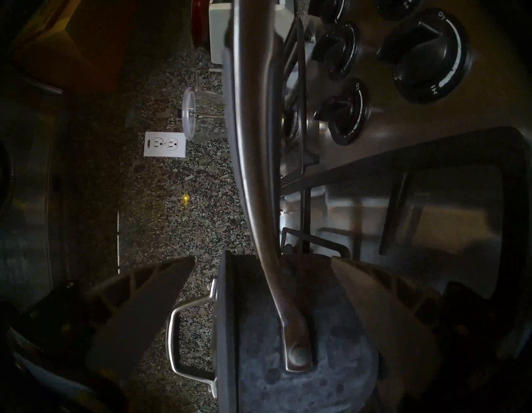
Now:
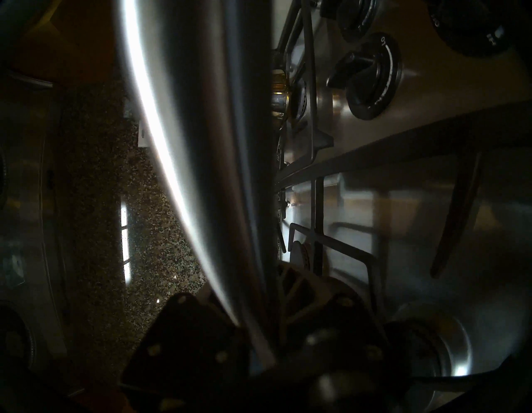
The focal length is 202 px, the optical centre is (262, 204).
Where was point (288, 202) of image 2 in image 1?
[281, 210]
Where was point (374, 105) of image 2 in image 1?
[348, 135]
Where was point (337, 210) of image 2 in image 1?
[322, 217]
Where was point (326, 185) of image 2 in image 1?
[313, 195]
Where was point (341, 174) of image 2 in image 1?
[325, 186]
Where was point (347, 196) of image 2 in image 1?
[330, 204]
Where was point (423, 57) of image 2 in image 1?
[384, 101]
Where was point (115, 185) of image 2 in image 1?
[121, 191]
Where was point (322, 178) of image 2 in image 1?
[309, 189]
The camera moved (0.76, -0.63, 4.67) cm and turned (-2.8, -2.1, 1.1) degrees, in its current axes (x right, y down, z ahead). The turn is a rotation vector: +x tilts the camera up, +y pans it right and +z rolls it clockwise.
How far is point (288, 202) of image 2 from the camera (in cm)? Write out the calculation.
Same point in image 1: (281, 210)
Lens distortion: small
Without the rotation = (281, 210) rotated by (2.8, 2.1, -1.1) degrees = (289, 200)
Disparity in y = 200 - 202 = -2 px, too small to triangulate
Depth ≈ 37.8 cm
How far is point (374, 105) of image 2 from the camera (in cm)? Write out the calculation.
Same point in image 1: (348, 135)
Lens distortion: too large to triangulate
Depth ≈ 13.9 cm
